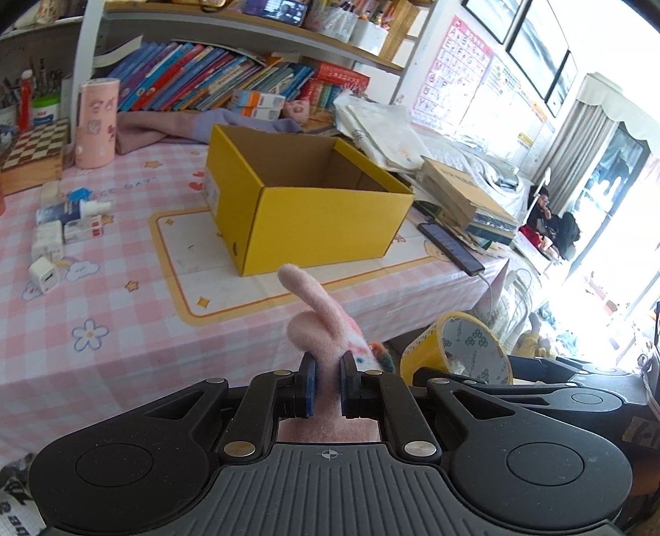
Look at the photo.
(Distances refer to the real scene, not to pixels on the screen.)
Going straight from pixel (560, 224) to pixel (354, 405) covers 344.0 cm.
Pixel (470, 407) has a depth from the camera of 8.0 cm.
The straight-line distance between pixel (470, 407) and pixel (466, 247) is 64.2 cm.
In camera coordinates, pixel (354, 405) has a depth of 9.6 cm.
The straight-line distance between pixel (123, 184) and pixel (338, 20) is 66.8 cm.
